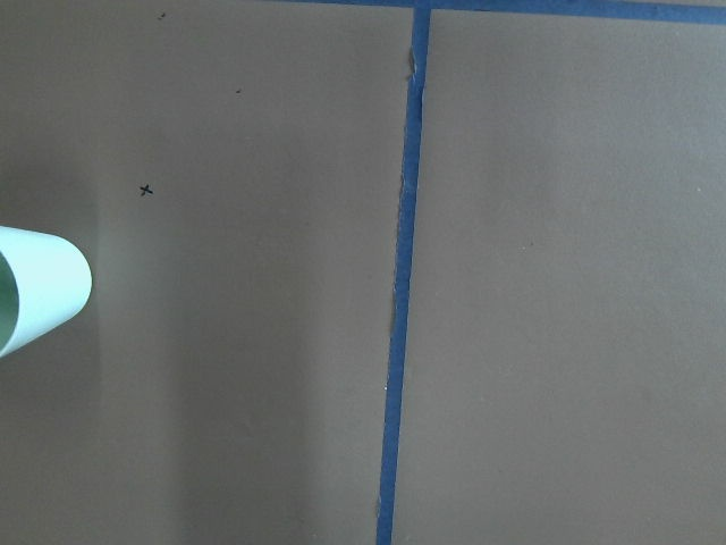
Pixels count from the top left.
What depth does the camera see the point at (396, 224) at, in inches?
12.9 in

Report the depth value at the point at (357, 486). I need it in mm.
344 mm

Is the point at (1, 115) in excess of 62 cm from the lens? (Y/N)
N

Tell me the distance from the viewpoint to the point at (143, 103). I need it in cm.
32.6 cm

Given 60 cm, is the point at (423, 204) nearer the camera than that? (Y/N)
Y

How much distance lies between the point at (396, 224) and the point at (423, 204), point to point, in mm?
21 mm

